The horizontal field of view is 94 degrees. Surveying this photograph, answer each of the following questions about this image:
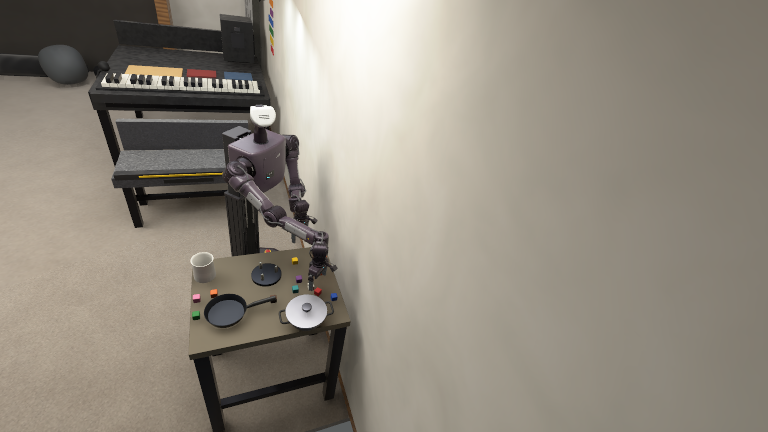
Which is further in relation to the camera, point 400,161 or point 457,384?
point 400,161

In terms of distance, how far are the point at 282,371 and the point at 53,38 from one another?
5.955m

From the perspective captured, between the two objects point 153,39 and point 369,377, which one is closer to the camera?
point 369,377

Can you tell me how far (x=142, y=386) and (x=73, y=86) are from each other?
488.5 cm

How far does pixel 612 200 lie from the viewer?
0.529 metres

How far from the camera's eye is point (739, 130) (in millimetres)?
390

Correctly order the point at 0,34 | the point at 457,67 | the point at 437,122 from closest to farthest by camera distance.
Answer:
the point at 457,67, the point at 437,122, the point at 0,34

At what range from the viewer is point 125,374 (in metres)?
2.115

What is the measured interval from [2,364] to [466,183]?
2.823 m

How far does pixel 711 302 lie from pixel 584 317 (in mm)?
185

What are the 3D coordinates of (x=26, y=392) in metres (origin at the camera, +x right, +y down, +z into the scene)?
(-1.962, 0.969, 1.956)

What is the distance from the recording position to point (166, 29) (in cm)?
412.3

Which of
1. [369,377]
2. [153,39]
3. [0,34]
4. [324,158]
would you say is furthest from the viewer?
[0,34]

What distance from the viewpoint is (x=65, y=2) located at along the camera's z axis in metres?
4.821

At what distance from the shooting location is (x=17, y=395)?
6.356 ft

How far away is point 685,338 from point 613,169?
240 mm

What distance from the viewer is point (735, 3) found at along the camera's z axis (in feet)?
1.260

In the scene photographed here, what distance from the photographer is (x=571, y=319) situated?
614 millimetres

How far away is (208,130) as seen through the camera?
3157 millimetres

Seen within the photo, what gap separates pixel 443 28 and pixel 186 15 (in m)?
5.854

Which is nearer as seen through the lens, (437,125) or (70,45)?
(437,125)

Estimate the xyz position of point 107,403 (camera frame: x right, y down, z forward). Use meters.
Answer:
(-1.537, 1.043, 1.981)

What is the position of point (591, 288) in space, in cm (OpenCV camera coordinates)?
(33.4, 11.7, 57.3)
